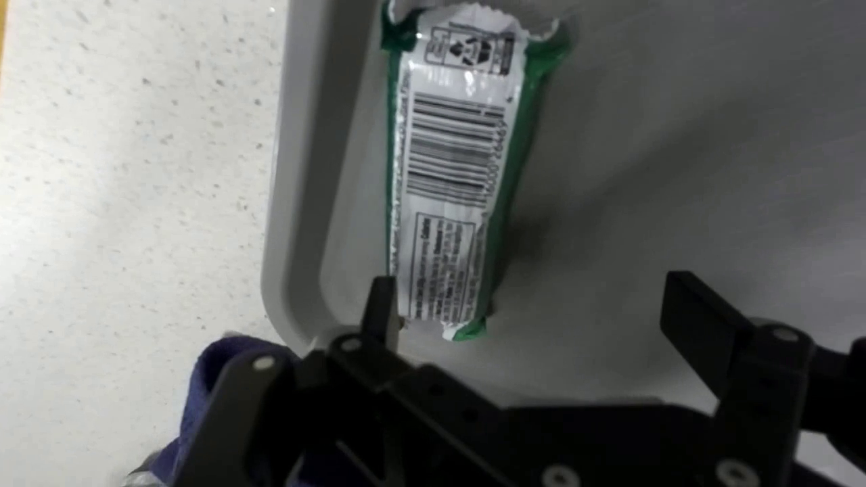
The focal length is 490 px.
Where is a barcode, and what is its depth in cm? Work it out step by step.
Pixel: (455, 130)
Edge pixels: (445, 201), (462, 100)
Size in the image = sqrt((462 - 445)**2 + (201 - 100)**2) = 102 px
Physical size ~ 3.1 cm
Depth = focal length * physical size / size in the image = 490 * 3.1 / 102 = 14.9 cm
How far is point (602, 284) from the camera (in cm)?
19.1
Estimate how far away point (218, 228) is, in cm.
21.1
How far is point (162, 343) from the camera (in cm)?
27.2
